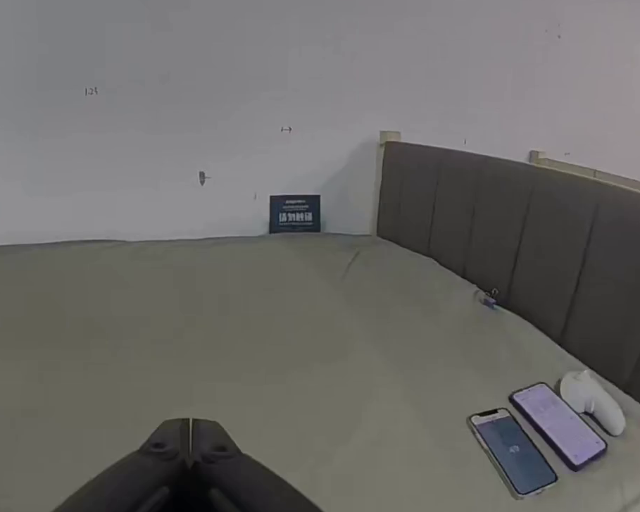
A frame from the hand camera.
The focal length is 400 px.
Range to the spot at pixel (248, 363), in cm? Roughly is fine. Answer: 59
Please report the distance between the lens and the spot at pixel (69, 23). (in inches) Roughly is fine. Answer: 35
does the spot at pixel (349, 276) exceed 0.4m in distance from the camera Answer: Yes
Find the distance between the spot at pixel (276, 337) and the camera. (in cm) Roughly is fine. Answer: 67
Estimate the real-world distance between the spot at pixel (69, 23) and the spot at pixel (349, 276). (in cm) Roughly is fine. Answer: 108
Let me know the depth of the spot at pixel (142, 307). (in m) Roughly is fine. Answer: 0.71
